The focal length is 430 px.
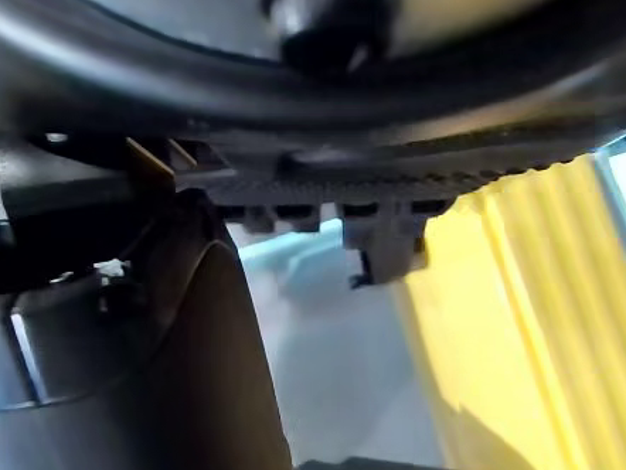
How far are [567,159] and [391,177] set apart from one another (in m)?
0.033

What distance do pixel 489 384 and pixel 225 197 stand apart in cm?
17.7

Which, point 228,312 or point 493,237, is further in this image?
point 493,237

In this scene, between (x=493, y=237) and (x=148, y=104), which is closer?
(x=148, y=104)

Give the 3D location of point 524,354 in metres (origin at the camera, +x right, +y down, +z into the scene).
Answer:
(0.083, 0.048, 0.171)

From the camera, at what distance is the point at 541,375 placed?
0.557 ft

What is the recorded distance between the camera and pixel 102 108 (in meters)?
0.058

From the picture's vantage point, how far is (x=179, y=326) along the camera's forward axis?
0.059 meters

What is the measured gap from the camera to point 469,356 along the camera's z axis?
0.729ft

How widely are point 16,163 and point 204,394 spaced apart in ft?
0.170

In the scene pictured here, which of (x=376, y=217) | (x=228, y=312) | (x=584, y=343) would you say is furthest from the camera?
(x=584, y=343)

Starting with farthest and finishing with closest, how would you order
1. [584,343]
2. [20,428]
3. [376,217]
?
[584,343] → [376,217] → [20,428]

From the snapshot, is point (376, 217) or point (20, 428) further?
point (376, 217)

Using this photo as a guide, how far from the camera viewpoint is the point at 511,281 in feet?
0.550

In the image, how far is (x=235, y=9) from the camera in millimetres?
53

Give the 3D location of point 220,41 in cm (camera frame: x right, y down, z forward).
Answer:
(-1.2, -2.4, 5.4)

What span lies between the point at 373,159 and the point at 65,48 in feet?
0.150

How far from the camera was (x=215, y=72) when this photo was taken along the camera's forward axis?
0.055 meters

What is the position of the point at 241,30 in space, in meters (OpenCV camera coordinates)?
(-0.009, -0.025, 0.054)

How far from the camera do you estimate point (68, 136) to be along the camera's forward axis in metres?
0.067

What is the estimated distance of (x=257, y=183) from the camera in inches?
3.24

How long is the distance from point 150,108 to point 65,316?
0.029 m

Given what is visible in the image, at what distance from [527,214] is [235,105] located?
141 millimetres
